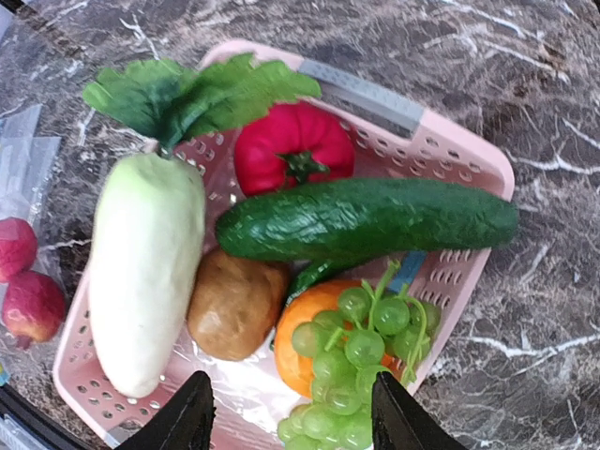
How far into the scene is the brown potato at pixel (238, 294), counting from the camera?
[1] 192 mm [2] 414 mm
[1] 192 mm
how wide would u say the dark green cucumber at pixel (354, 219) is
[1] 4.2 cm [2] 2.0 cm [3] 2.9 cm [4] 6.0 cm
[1] 4.2 cm
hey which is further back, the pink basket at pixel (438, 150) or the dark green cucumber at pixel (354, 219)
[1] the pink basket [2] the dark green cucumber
[1] the pink basket
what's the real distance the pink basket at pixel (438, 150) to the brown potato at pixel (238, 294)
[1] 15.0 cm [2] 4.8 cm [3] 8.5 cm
[1] 15.0 cm
